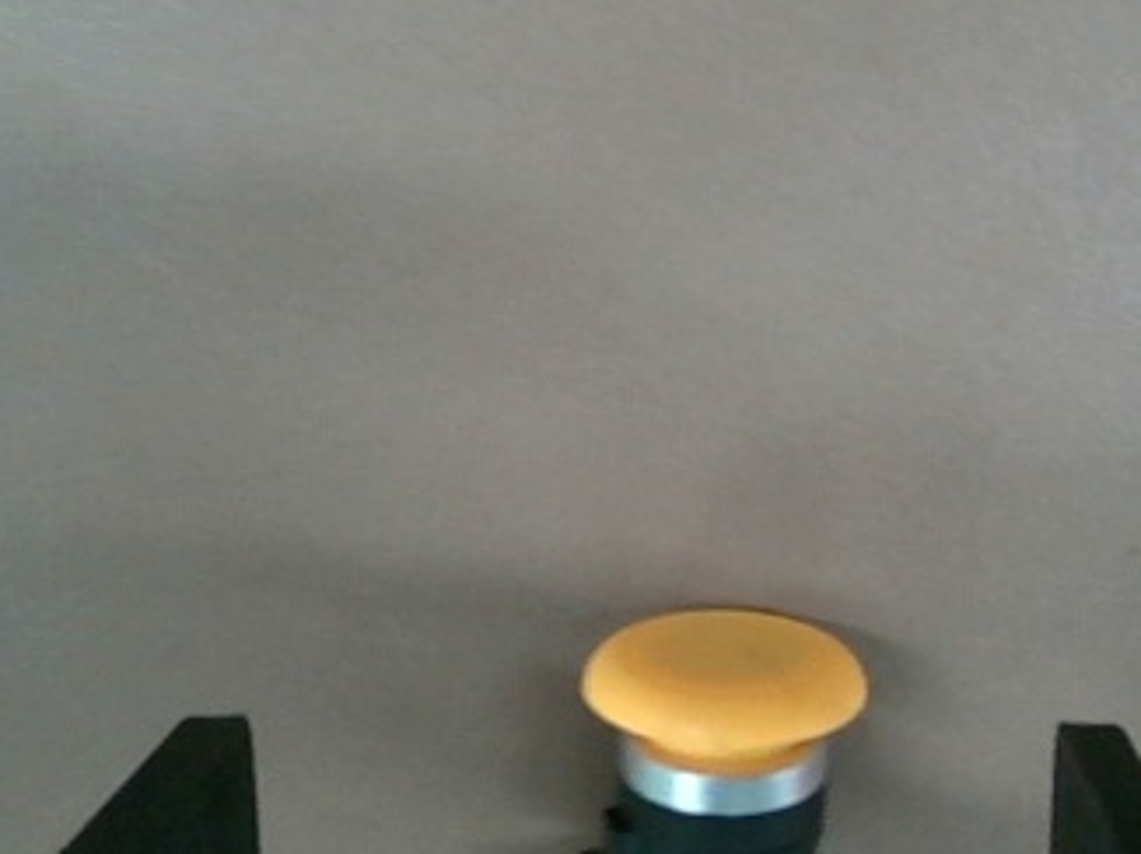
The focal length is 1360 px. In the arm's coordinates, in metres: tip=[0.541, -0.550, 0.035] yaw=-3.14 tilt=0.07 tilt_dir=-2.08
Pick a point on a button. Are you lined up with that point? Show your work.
Button: pixel (719, 831)
Going straight down, the gripper lands at: (657, 757)
Error right in the picture ~ 0.008 m
Error up in the picture ~ -0.010 m
Picture right, in the arm's axes = (cos(yaw), sin(yaw)) = (cos(-3.14), sin(-3.14)) = (-1.000, -0.002)
Picture up, in the arm's axes = (-sin(yaw), cos(yaw)) = (0.002, -1.000)
Move = error right * picture right + error up * picture up = 0.008 * (-1.000, -0.002) + (-0.010) * (0.002, -1.000) = (-0.008, 0.010) m
New position = tip + move = (0.541, -0.550) + (-0.008, 0.010) = (0.533, -0.540) m
Distance to move = sqrt((-0.008)**2 + 0.010**2) = 0.013 m
Lined up (within 0.02 m)? 0.013 < 0.02, so yes
